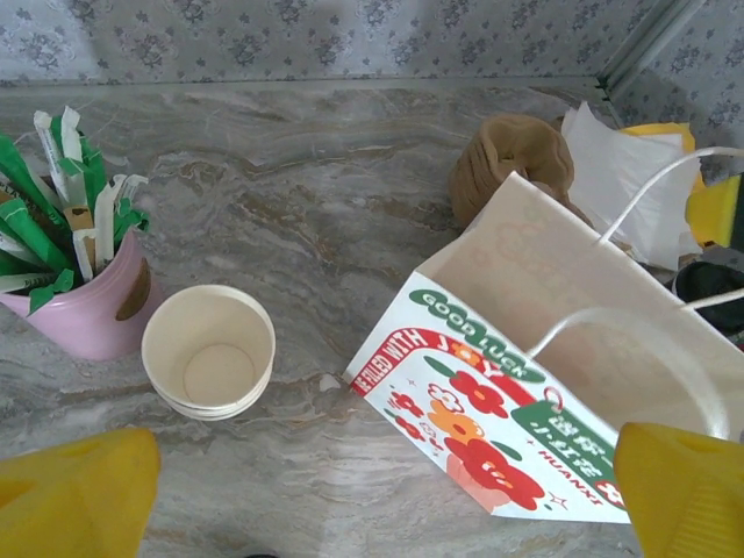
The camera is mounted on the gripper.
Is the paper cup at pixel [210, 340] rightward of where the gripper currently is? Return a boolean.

False

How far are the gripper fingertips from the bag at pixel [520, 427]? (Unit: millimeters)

The fingertips are 216 mm from the bag at pixel [520, 427].

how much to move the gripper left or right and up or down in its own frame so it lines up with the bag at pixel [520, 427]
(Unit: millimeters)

The in-plane displacement from the gripper axis to the bag at pixel [520, 427] amounts to 85 mm to the right and 133 mm down.

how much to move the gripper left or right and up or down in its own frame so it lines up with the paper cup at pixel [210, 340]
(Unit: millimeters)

The in-plane displacement from the gripper axis to the paper cup at pixel [210, 340] amounts to 152 mm to the left and 150 mm down.

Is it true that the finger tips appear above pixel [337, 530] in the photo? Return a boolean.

True.

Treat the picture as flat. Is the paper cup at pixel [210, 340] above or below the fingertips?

In the picture, the paper cup at pixel [210, 340] is above the fingertips.

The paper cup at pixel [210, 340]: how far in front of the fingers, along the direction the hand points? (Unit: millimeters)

Roughly 270 mm.

